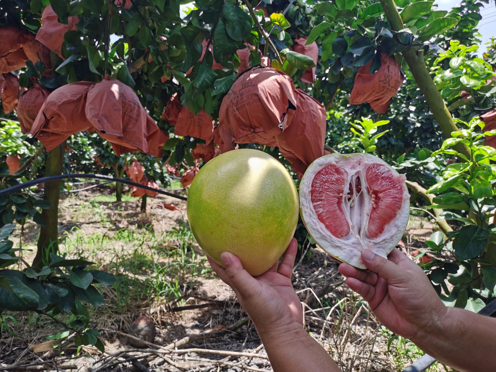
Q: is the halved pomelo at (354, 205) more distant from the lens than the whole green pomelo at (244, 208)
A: Yes
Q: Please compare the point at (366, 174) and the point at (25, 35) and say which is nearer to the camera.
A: point at (366, 174)
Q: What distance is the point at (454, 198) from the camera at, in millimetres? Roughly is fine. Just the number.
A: 589
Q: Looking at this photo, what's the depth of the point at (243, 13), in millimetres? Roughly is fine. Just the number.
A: 555
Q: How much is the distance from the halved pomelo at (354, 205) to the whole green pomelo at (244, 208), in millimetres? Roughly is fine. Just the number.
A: 229
